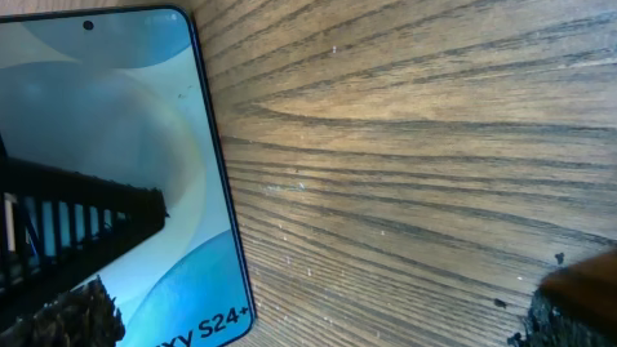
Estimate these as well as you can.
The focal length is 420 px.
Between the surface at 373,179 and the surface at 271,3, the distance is 7 centimetres.
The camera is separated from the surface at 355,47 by 11 centimetres.
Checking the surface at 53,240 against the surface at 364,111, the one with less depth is the surface at 364,111.
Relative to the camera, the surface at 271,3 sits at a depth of 13 centimetres.
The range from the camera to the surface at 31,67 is 15 centimetres.
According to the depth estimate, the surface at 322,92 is 13 centimetres from the camera.
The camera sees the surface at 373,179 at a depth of 13 centimetres.
